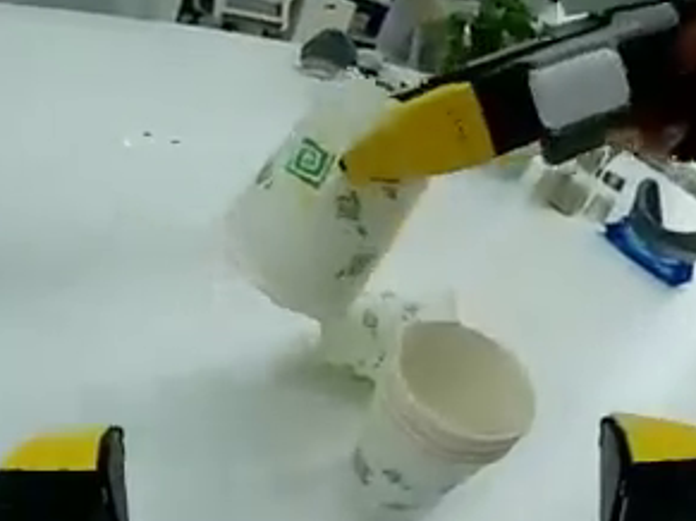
How far does the camera sit from the point at (156, 1) in centimetres? -> 93.6 cm.
What is the depth value of the point at (405, 237) in centimetres? -> 53.1 cm.
The point at (412, 163) vs the point at (352, 321): is the first one nearer the camera? Reply YES or NO. -> YES.
Relative to the camera, is the point at (125, 326) farther off than the point at (331, 173)? Reply YES or NO. -> YES.
please estimate depth for the point at (589, 323)
Answer in centimetres. -> 51.2 cm.
How much is the distance from the point at (589, 323) to the point at (125, 326) in centimetres? -> 45.9 cm.
